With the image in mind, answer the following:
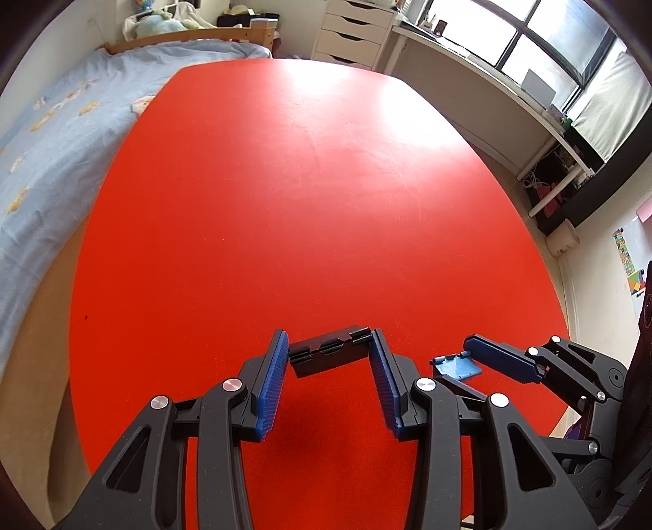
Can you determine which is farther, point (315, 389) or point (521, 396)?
point (521, 396)

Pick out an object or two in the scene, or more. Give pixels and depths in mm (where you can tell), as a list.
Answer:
- red table [306, 183]: 211 mm
- light blue cover [49, 134]

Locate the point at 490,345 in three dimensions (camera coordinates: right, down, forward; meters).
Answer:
(0.102, 0.044, 0.130)

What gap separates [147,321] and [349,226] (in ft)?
0.547

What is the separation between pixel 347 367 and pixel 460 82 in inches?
77.93

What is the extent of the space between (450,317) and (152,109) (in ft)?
1.449

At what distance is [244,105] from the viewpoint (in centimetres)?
25.8

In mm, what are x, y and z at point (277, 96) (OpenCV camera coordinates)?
(-74, -256, 284)

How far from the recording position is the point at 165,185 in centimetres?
17.7

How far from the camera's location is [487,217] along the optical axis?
0.867 ft

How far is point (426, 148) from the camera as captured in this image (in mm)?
300

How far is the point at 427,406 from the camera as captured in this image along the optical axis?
69 millimetres

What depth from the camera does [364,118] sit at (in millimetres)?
298

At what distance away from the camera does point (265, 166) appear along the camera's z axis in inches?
8.29

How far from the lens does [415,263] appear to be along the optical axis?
7.83 inches

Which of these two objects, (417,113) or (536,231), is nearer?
(417,113)

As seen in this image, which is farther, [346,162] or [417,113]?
[417,113]

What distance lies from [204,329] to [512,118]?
2149 millimetres
